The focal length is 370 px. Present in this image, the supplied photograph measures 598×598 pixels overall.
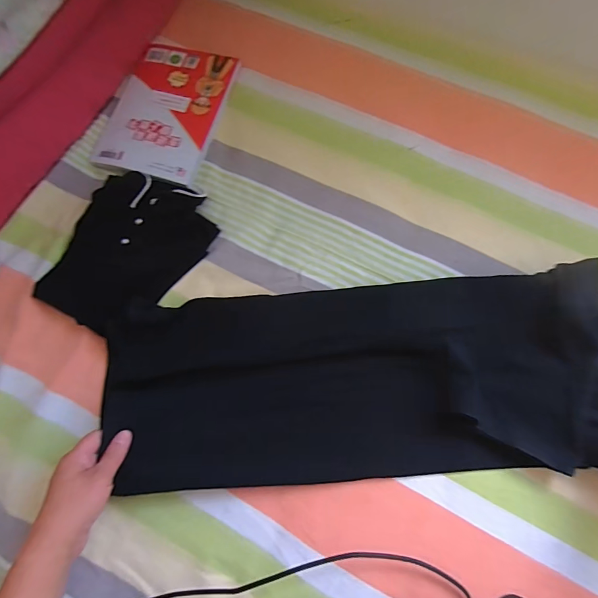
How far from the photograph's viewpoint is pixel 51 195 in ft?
1.85

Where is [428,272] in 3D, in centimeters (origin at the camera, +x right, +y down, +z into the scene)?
(18.1, -3.6, 52.0)

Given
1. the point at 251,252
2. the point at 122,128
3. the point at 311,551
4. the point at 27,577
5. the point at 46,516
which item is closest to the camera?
the point at 27,577

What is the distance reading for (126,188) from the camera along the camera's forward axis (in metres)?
0.55

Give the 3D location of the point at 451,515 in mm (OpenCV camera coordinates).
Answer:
(184, 261, 448)

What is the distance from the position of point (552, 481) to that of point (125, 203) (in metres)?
0.67

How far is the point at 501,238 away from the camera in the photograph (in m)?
0.53

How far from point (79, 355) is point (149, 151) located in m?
0.32

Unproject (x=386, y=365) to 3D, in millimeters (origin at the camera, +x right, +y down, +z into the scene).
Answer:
(127, 96, 542)

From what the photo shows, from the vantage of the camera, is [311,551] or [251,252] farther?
[251,252]

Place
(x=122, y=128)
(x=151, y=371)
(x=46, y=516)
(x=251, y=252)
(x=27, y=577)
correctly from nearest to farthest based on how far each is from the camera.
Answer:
(x=27, y=577), (x=46, y=516), (x=151, y=371), (x=251, y=252), (x=122, y=128)

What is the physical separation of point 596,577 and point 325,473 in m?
0.32

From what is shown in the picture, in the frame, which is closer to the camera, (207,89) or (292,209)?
(292,209)

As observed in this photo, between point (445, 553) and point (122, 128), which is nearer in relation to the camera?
point (445, 553)

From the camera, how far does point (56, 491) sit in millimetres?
384

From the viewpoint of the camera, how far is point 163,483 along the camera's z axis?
0.44 metres

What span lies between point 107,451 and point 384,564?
34.8cm

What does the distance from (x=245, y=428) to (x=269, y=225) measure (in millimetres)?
284

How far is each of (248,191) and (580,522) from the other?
603 mm

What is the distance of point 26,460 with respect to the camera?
1.539 ft

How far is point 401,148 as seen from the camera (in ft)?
1.80

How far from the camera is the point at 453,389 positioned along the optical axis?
461mm

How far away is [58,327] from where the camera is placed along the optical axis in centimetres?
50.5
